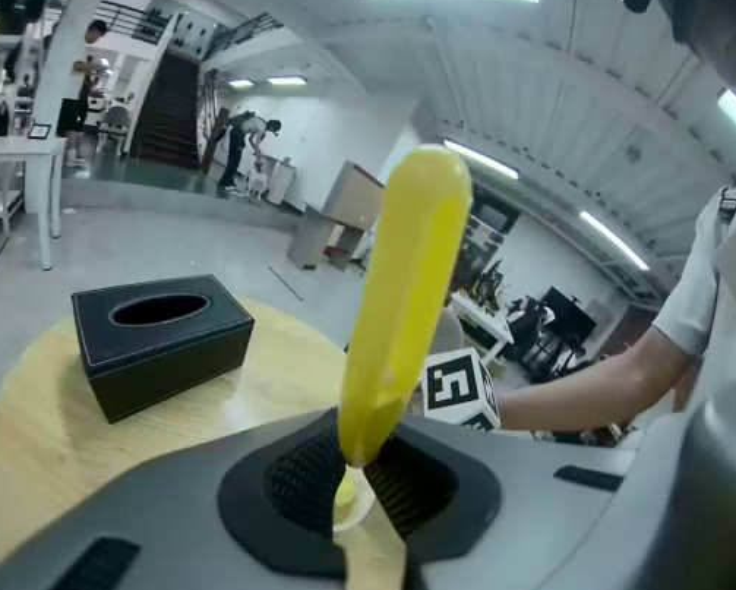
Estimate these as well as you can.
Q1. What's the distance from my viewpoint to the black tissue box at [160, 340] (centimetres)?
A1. 16.7cm

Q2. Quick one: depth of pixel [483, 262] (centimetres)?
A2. 496.7cm

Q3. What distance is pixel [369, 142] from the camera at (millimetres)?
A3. 3054mm

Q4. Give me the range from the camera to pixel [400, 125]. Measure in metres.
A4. 2.818m

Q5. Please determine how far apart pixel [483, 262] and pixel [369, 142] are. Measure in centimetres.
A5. 365.0cm

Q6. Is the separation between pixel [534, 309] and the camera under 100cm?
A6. No

